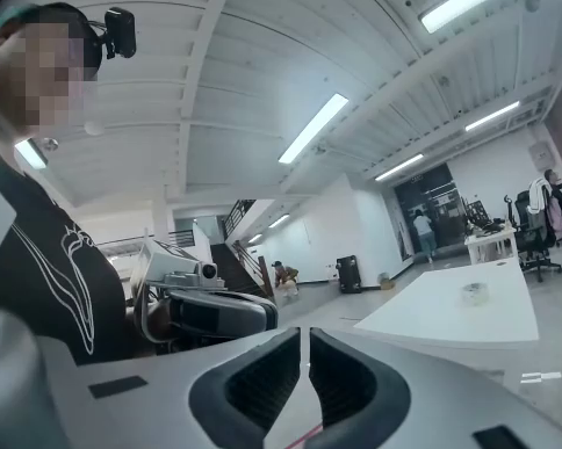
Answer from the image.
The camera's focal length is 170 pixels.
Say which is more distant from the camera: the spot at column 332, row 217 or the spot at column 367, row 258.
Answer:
The spot at column 332, row 217
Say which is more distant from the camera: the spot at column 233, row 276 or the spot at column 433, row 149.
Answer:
The spot at column 233, row 276
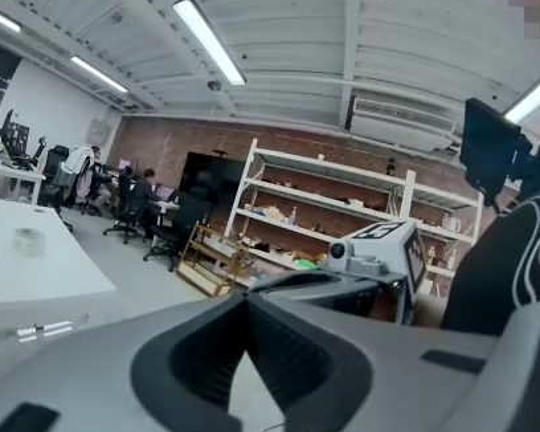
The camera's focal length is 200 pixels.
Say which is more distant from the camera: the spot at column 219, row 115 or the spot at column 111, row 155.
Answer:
The spot at column 111, row 155
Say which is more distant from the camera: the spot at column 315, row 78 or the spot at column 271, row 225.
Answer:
The spot at column 271, row 225
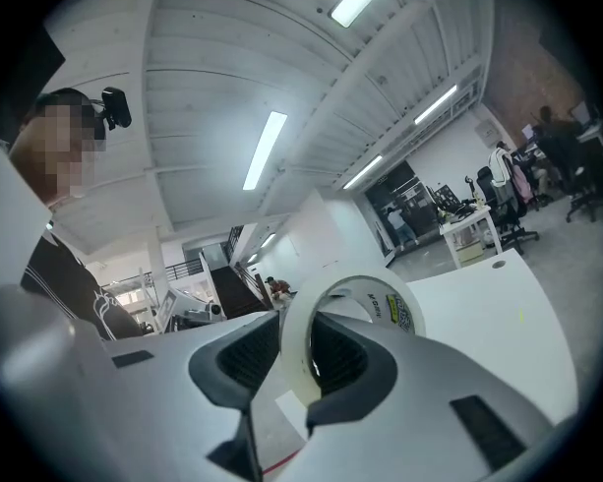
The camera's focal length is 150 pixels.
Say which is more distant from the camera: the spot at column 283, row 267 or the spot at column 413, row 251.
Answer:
The spot at column 283, row 267
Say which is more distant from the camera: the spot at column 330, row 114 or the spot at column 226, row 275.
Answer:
The spot at column 226, row 275
